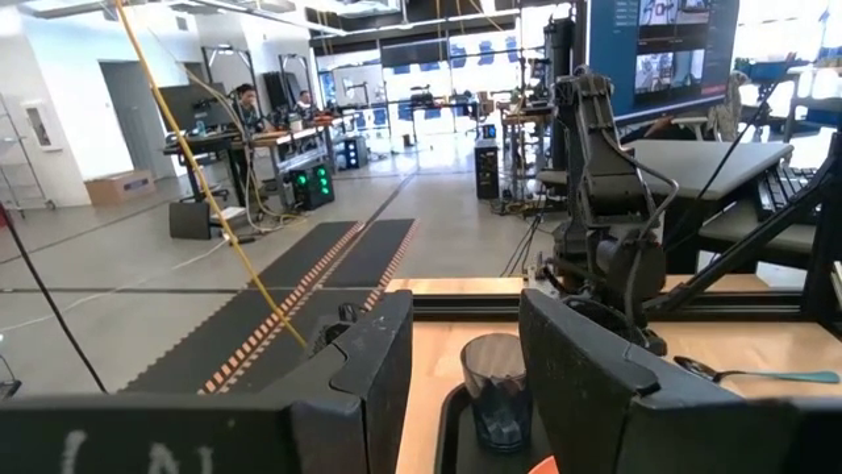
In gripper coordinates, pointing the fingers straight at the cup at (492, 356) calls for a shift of 70 mm right and 248 mm down.
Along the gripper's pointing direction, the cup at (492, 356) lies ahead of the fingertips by 336 mm.
